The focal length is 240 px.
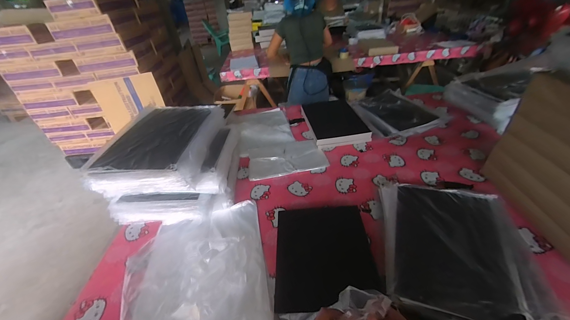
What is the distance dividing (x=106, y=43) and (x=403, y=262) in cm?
280.0

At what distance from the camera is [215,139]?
854mm

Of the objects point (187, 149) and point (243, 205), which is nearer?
point (187, 149)

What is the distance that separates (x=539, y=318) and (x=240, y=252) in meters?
0.693

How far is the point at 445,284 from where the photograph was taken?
0.576 meters

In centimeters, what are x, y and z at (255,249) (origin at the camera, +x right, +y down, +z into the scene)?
(-8.9, 26.8, 72.2)

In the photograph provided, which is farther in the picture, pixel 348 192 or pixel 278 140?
pixel 278 140

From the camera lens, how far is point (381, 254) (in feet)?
2.130

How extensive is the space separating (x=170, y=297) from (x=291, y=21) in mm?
1874

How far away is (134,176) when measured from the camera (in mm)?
652

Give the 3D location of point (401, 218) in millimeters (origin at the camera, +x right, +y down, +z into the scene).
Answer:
(350, 176, 723)

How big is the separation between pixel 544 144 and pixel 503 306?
0.512 m

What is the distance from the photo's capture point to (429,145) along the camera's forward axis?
3.560 ft

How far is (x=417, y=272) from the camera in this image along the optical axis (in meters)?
0.601

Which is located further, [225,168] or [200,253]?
[225,168]

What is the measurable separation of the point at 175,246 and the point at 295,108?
988 millimetres

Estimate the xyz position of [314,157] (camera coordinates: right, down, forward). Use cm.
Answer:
(12.9, -1.0, 106.0)

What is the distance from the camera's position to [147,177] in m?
0.657

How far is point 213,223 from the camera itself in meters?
0.815

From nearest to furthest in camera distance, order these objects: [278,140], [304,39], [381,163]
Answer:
1. [381,163]
2. [278,140]
3. [304,39]

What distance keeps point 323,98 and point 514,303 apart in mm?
1991

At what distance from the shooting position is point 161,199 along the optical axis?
0.744 m

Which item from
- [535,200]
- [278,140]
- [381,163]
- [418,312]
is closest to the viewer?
[418,312]
